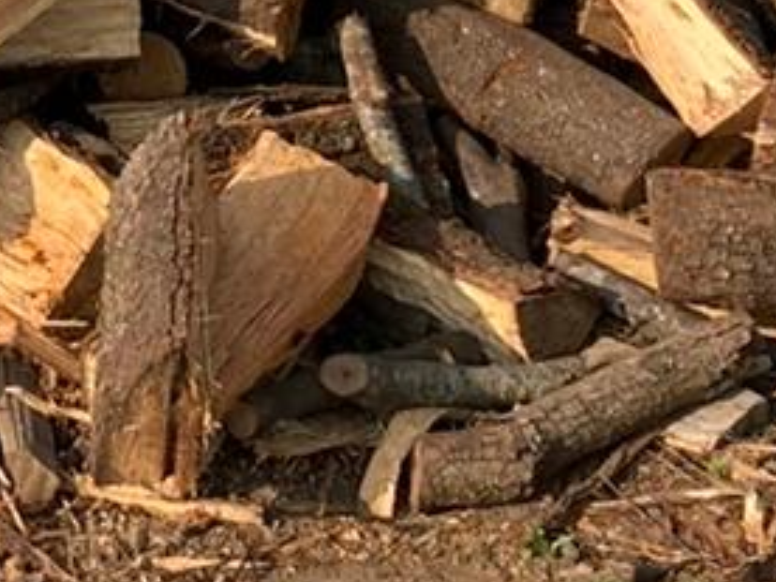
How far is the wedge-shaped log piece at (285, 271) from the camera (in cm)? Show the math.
Endpoints: (336, 163), (219, 410)
Real size ≈ 36.2 cm
Size in the image = √((336 − 219)² + (410 − 163)²) = 273 px
Focal length ≈ 2880 px
Distance from the camera = focal length × real size ÷ size in the image = 2880 × 36.2 ÷ 273 = 381.9 cm
